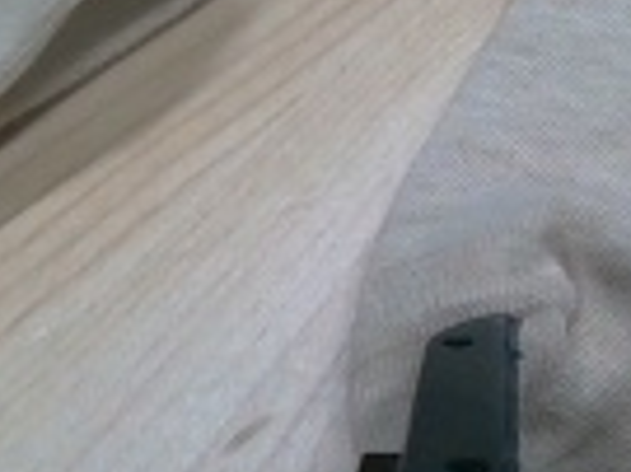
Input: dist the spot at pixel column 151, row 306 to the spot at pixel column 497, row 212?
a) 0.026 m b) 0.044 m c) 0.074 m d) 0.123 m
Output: b)
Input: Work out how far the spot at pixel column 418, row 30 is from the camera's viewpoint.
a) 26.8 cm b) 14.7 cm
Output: b)
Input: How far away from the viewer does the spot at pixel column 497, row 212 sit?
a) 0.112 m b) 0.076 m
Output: a)
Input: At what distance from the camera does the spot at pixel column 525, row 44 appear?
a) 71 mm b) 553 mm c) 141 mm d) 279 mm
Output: c)
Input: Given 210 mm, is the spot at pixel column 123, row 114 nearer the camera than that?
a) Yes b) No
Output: a)
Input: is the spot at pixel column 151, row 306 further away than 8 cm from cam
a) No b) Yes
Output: b)
